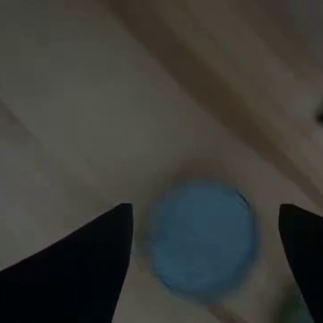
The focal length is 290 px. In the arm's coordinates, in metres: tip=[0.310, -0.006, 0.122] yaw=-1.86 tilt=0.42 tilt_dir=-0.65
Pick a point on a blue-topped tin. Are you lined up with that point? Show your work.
Blue-topped tin: pixel (203, 235)
Going straight down, the gripper lands at: (168, 190)
Error right in the picture: about 0.027 m
Error up in the picture: about -0.036 m
Picture right, in the arm's axes = (cos(yaw), sin(yaw)) = (cos(-1.86), sin(-1.86)) = (-0.285, -0.958)
Picture up, in the arm's axes = (-sin(yaw), cos(yaw)) = (0.958, -0.285)
Move = error right * picture right + error up * picture up = 0.027 * (-0.285, -0.958) + (-0.036) * (0.958, -0.285) = (-0.042, -0.016) m
Goal = tip + move = (0.310, -0.006) + (-0.042, -0.016) = (0.268, -0.022) m
Length of the move = sqrt((-0.042)^2 + (-0.016)^2) = 0.045 m
Lined up (within 0.02 m)? 0.045 >= 0.02, so no
